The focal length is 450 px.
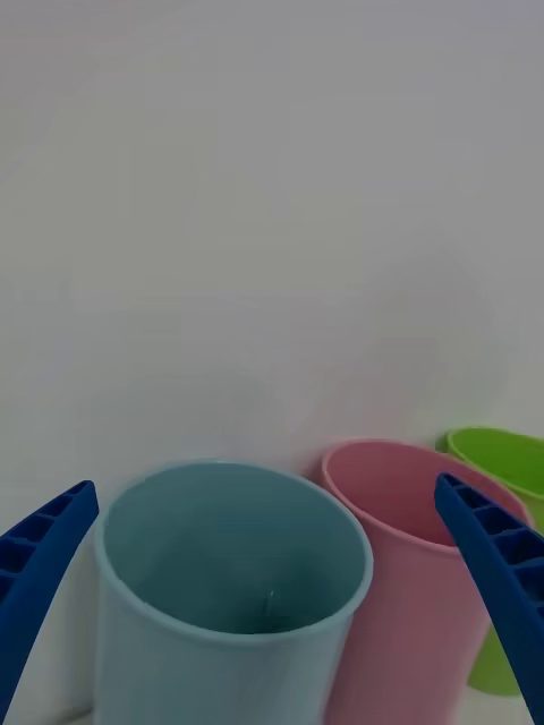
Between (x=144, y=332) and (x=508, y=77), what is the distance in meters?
0.390

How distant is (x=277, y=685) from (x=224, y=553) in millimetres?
149

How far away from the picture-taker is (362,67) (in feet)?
1.061

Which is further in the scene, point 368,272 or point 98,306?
point 368,272

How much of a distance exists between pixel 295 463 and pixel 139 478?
0.147m

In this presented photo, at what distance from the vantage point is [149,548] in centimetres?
32.4

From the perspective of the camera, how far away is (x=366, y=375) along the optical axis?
0.414 m

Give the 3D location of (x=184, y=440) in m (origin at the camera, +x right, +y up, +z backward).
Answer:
(-0.065, -0.057, -0.338)

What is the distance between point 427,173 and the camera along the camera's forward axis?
380 millimetres

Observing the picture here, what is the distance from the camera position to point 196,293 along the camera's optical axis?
31.0cm

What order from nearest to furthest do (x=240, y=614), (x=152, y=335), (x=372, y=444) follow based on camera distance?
(x=152, y=335), (x=240, y=614), (x=372, y=444)

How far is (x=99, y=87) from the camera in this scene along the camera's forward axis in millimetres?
248

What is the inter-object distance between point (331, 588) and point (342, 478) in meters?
0.126

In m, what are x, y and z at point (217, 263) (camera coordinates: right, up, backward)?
(-0.037, 0.071, -0.311)

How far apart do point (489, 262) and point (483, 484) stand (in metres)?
0.221

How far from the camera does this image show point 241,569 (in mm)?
363

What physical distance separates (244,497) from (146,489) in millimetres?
79

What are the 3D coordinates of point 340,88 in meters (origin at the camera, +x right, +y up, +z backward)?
(0.051, 0.200, -0.320)

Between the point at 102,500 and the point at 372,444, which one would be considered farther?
the point at 372,444

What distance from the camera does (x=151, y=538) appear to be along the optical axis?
0.324 metres

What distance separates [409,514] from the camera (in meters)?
0.445

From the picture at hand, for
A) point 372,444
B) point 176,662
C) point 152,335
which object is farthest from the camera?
point 372,444
